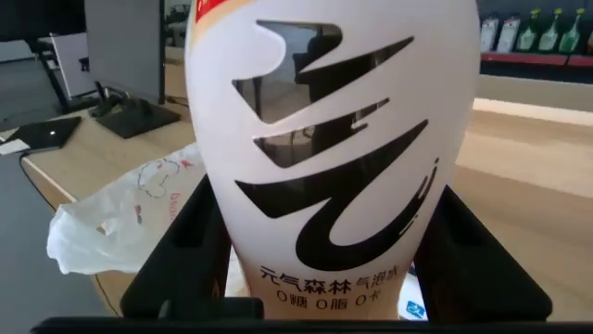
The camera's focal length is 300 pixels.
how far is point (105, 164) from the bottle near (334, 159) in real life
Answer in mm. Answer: Approx. 749 millimetres.
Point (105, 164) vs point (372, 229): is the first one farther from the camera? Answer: Yes.
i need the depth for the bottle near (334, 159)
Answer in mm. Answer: Approx. 61 millimetres.
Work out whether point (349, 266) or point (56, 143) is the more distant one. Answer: Point (56, 143).
